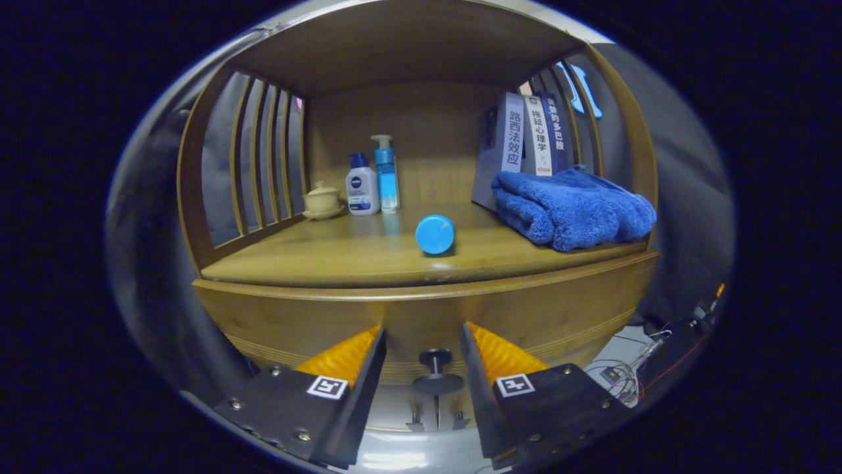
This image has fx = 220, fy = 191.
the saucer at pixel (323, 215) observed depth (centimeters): 38.0
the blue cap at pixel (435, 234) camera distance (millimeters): 170
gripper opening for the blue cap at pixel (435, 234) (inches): 1.2
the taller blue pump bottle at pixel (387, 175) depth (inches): 15.3
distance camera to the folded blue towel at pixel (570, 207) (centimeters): 14.7
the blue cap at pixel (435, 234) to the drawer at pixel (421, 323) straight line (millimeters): 79
